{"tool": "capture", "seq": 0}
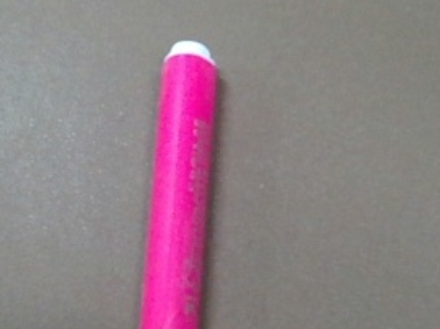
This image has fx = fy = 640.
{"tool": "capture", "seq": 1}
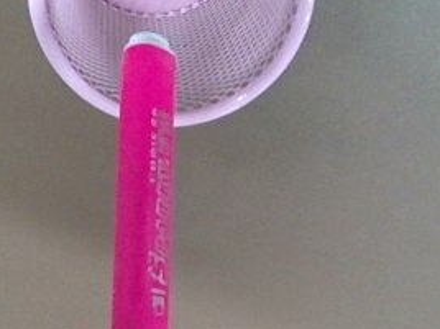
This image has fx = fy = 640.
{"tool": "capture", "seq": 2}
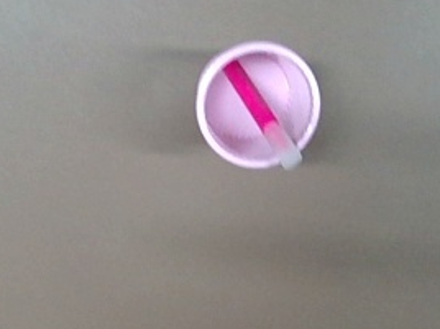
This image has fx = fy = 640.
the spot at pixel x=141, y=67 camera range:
563 millimeters.
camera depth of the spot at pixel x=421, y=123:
587 millimeters.
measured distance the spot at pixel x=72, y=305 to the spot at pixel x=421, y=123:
364 millimeters.
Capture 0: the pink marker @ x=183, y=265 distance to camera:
165 millimeters.
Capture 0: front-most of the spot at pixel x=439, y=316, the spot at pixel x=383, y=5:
The spot at pixel x=439, y=316.
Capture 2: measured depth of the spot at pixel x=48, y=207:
581 millimeters.
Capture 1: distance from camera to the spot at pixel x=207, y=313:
424 millimeters.
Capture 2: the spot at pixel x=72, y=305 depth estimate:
599 millimeters.
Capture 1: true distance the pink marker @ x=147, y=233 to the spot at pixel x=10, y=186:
211 millimeters.
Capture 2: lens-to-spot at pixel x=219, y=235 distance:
595 millimeters.
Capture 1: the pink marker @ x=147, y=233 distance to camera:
159 millimeters.
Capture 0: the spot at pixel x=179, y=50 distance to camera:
183 millimeters.
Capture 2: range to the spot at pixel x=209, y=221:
592 millimeters.
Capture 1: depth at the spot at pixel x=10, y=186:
346 millimeters.
